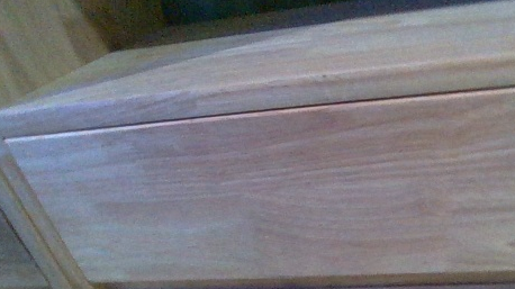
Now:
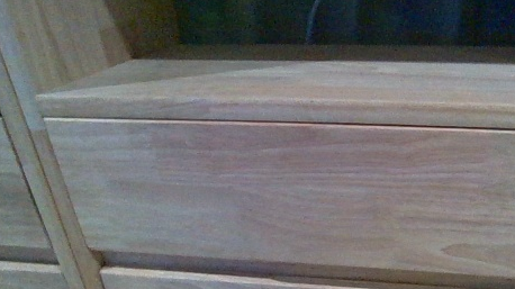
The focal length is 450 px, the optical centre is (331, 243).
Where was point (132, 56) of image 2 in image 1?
[110, 49]
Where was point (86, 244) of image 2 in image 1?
[84, 277]
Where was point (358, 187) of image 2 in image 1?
[396, 178]
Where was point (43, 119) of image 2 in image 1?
[4, 141]
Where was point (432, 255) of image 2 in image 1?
[497, 252]
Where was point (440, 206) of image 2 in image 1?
[505, 191]
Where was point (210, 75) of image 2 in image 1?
[198, 60]
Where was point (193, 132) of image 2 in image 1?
[182, 134]
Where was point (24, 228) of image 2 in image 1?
[15, 266]
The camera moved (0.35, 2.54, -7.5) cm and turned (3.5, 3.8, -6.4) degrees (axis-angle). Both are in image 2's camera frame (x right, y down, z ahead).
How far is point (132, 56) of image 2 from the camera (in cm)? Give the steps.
In image 1: (110, 49)
Lens distortion: small
Corrected for the turn = (110, 49) rotated by (-3.5, -3.8, 6.4) degrees = (100, 50)
Shift in x = 100 - 132 = -32 px
Pixels from centre = 100 - 331 = -231 px
Depth = (focal length * move right - pixels from centre * move ahead) / shift = (450 * 0.35 - (-231) * (-7.5)) / (-32) = (157.5 - 1732.5) / (-32) = -1575 / (-32) = 49.2 cm
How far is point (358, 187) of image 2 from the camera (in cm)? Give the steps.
In image 1: (396, 178)
Lens distortion: small
Corrected for the turn = (396, 178) rotated by (-3.5, -3.8, 6.4) degrees = (371, 212)
Shift in y = 212 - 187 = 25 px
Pixels from centre = 212 - 243 = -31 px
Depth = (focal length * move down - pixels from centre * move ahead) / shift = (450 * 2.54 - (-31) * (-7.5)) / 25 = (1143 - 232.5) / 25 = 910.5 / 25 = 36.4 cm
